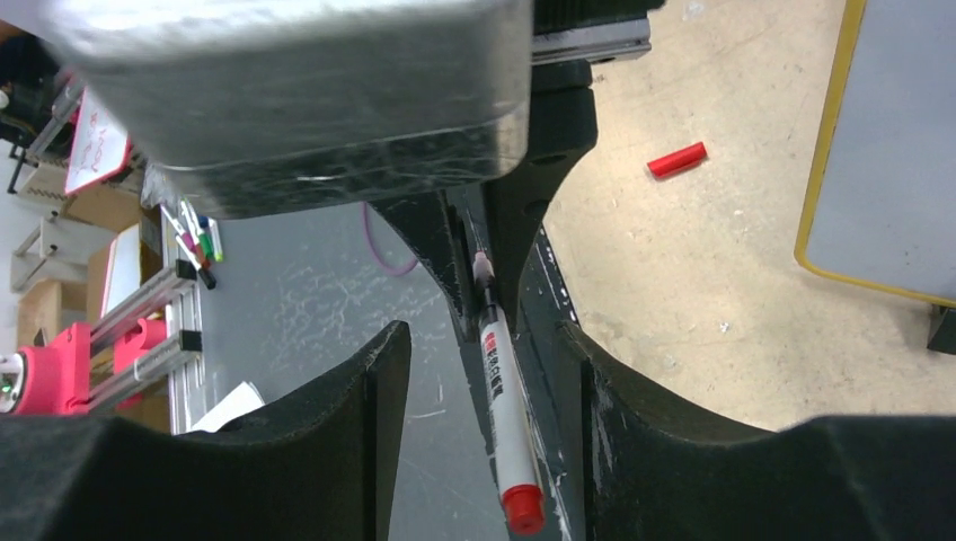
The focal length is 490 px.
To slide the whiteboard seen at [877, 224] to the nearest side edge of the photo, which way should it move, right or left? Answer: right
To move the whiteboard seen at [877, 224] away from the middle of the image, do I slide it right or left? Answer: right
